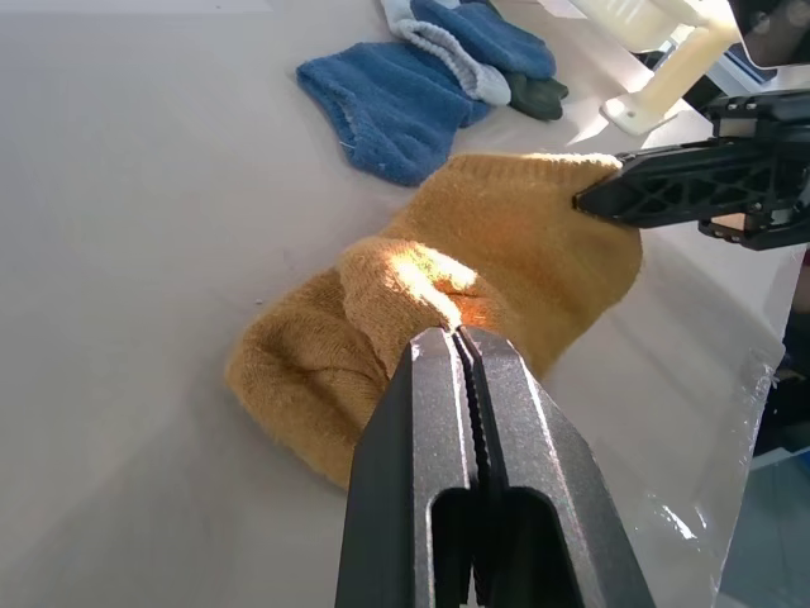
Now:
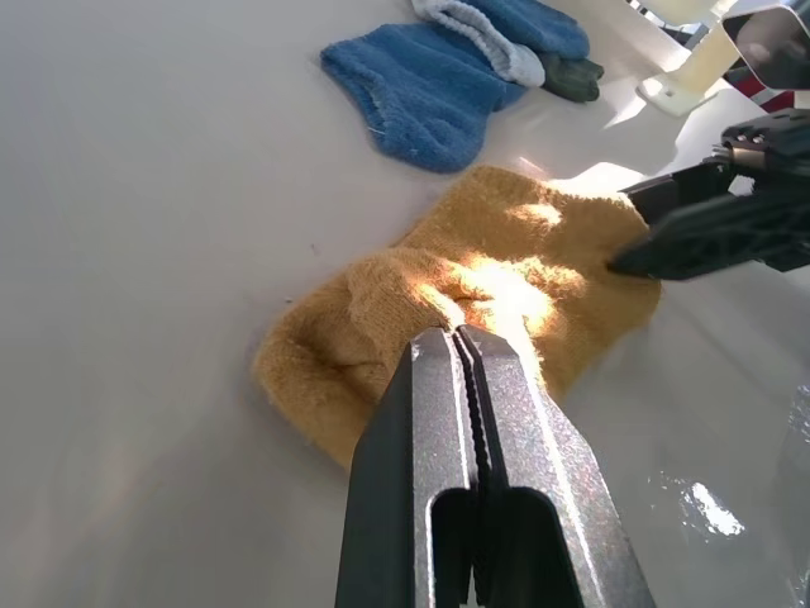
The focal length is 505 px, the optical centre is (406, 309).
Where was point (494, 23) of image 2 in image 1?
[463, 44]
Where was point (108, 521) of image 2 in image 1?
[81, 513]
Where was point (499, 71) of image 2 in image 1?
[467, 90]
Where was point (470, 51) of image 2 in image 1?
[439, 70]
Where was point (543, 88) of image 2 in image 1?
[509, 106]
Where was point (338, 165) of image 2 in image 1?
[309, 178]
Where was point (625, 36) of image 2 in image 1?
[592, 57]
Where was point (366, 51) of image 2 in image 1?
[340, 68]
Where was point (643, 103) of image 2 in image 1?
[605, 122]
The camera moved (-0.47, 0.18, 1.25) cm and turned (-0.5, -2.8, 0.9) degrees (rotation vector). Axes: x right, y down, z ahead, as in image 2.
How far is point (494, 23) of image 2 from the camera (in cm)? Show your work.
In image 1: (463, 44)
Lens distortion: small
With the camera's turn undone = (463, 44) rotated by (0.5, 2.8, -0.9) degrees = (484, 36)
Disparity in y = 36 − 23 = 13 px
Pixels from centre = 36 − 309 = -273 px
Depth = (focal length × move down − pixels from centre × move ahead) / disparity = (505 × 0.18 − (-273) × 1.25) / 13 = (90.9 − (-341.25)) / 13 = 432.15 / 13 = 33.2 cm
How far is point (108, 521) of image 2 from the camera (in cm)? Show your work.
In image 1: (81, 513)
Lens distortion: small
With the camera's turn undone = (81, 513) rotated by (0.5, 2.8, -0.9) degrees = (119, 507)
Disparity in y = 507 − 521 = -14 px
Pixels from centre = 507 − 309 = 198 px
Depth = (focal length × move down − pixels from centre × move ahead) / disparity = (505 × 0.18 − 198 × 1.25) / (-14) = (90.9 − 247.5) / (-14) = -156.6 / (-14) = 11.2 cm
